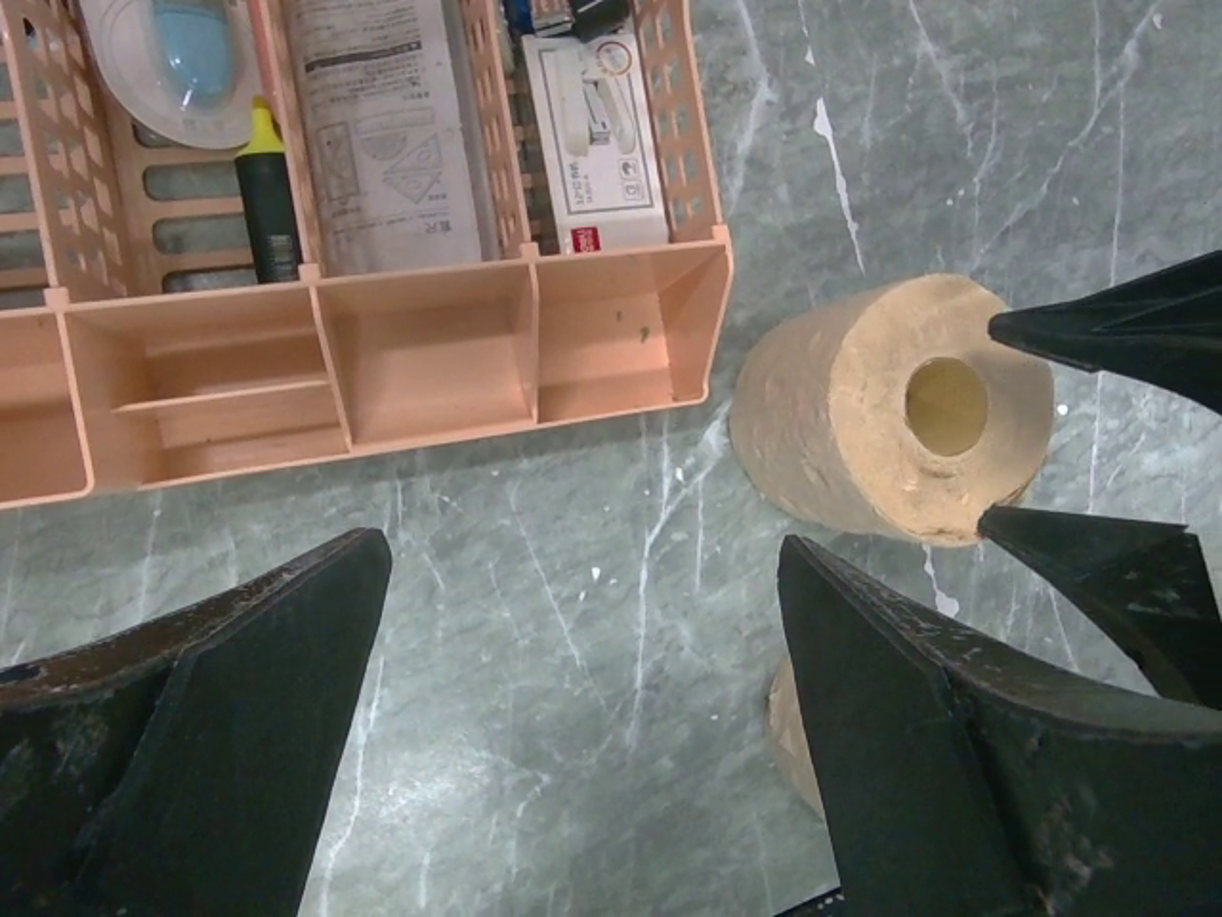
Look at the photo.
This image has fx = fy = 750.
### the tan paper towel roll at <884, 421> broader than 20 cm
No

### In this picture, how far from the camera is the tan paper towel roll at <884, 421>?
30 cm

